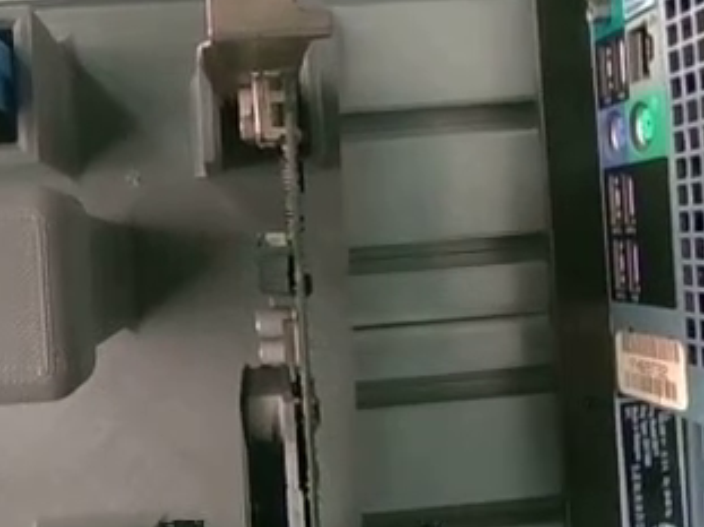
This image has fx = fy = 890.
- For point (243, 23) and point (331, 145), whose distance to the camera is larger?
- Point (331, 145).
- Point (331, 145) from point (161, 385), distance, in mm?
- 85 mm.
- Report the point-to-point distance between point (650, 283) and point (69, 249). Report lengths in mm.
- 161 mm.
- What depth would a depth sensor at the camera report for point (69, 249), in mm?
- 118 mm.
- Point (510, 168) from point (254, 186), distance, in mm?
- 76 mm.
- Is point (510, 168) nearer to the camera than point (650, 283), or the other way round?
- Point (650, 283).
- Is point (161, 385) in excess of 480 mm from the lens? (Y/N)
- N.
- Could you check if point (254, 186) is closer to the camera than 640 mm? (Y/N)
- Y.
